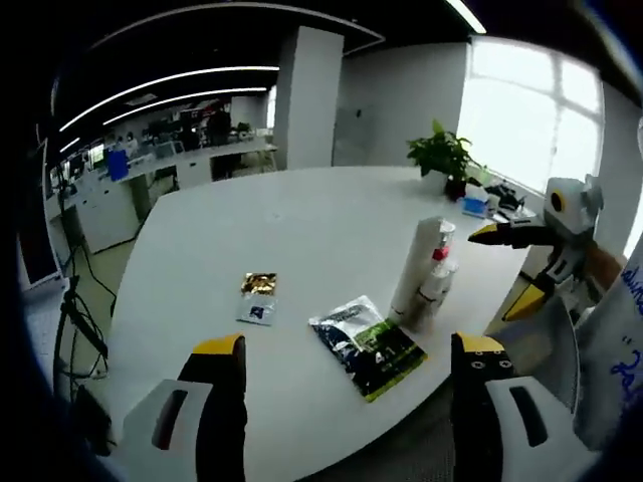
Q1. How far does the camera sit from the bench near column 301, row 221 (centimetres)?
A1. 60

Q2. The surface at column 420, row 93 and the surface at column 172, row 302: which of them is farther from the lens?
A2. surface at column 420, row 93

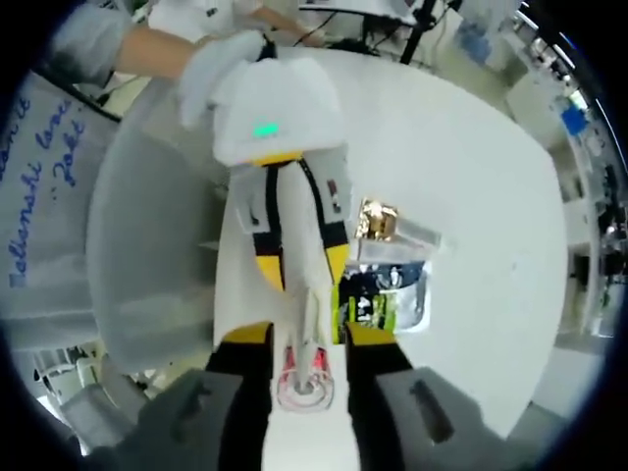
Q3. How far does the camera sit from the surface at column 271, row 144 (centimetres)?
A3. 8

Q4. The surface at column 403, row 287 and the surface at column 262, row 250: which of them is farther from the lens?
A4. surface at column 403, row 287

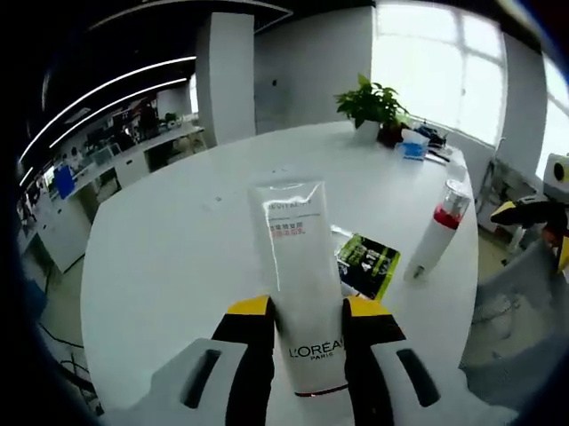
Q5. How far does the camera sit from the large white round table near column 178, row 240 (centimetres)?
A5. 33

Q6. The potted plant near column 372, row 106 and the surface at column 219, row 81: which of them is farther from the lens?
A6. surface at column 219, row 81

